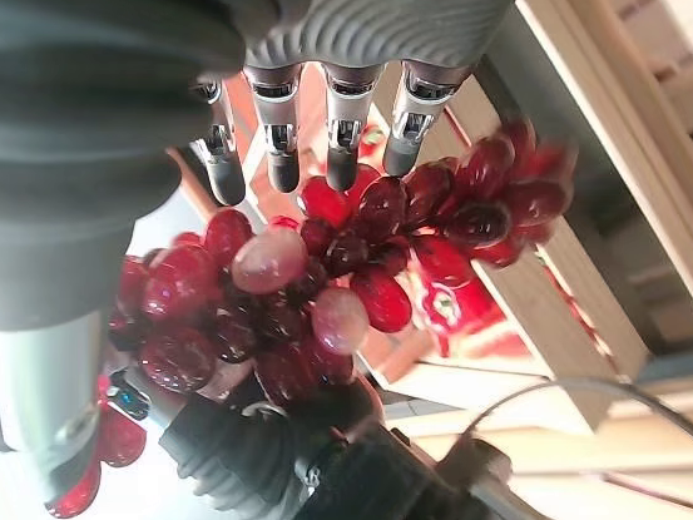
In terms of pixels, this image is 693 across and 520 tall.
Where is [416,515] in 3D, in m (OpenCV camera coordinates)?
(0.019, 0.069, 0.103)

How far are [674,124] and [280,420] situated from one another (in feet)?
1.70

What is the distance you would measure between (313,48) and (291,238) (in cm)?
8.3

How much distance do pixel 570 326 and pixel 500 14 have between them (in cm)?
38.4

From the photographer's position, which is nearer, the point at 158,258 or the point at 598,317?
the point at 158,258

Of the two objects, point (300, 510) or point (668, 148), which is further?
point (668, 148)

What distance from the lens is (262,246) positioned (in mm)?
150

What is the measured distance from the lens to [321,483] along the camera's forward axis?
99 millimetres

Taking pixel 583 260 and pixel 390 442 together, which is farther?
pixel 583 260

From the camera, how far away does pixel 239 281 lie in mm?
151

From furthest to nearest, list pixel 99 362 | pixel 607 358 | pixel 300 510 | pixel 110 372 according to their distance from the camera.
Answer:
pixel 607 358, pixel 110 372, pixel 300 510, pixel 99 362

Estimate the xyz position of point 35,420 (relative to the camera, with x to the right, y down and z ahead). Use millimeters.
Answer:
(-51, 26, 60)

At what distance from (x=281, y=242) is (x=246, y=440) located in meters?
0.08

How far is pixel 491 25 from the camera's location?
8.0 centimetres

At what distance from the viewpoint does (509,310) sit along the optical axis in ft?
1.21

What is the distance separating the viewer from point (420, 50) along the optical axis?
8.4 centimetres

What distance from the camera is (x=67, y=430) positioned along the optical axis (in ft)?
0.21

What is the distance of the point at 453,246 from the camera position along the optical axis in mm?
164

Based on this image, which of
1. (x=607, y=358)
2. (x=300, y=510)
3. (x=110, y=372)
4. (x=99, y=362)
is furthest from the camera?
(x=607, y=358)

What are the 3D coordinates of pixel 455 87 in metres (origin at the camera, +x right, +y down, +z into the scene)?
(0.029, -0.047, 0.115)

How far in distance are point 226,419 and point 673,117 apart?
21.11 inches

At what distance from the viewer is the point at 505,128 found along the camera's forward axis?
0.551ft

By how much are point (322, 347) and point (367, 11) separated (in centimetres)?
11.4
